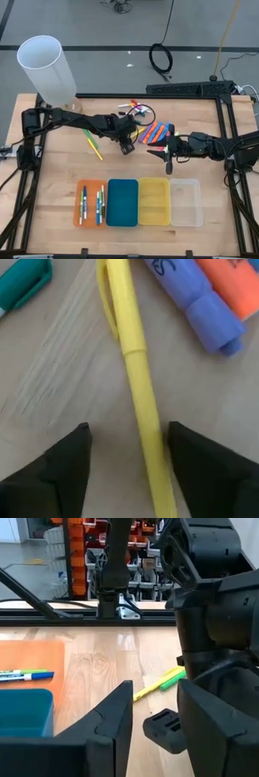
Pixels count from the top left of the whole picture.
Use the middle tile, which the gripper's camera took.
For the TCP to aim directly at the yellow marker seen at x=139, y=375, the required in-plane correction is 0.00 m to the right and 0.03 m up.
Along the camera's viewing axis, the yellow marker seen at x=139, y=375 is 0.10 m out.
